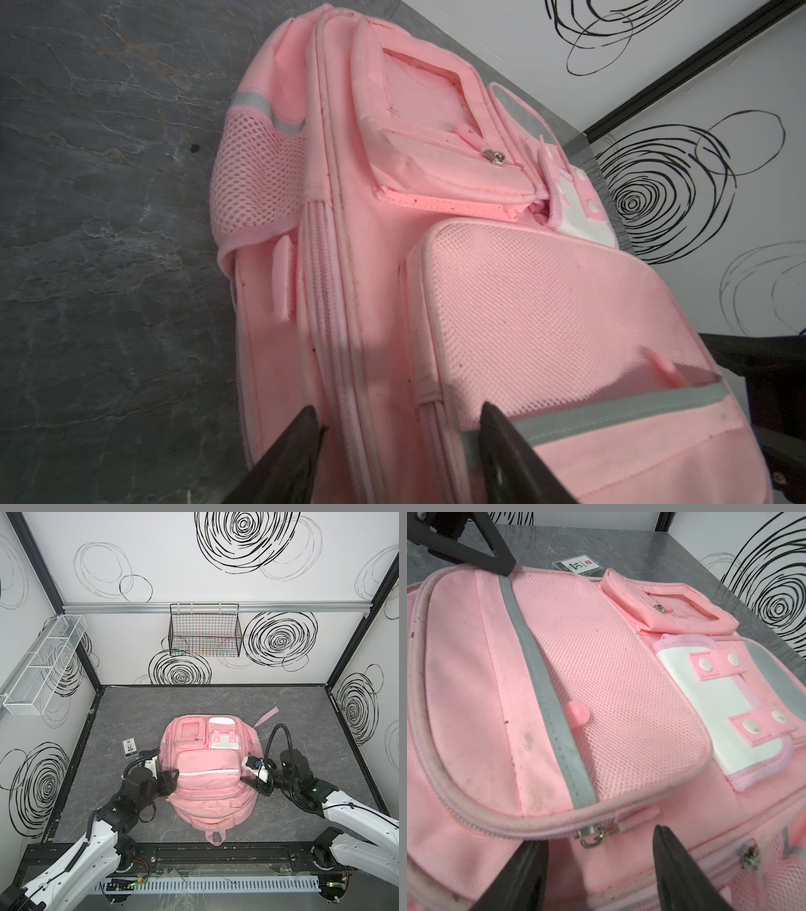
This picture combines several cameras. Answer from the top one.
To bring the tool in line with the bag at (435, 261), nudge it right.
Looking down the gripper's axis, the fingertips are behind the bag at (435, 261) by 4.2 cm.
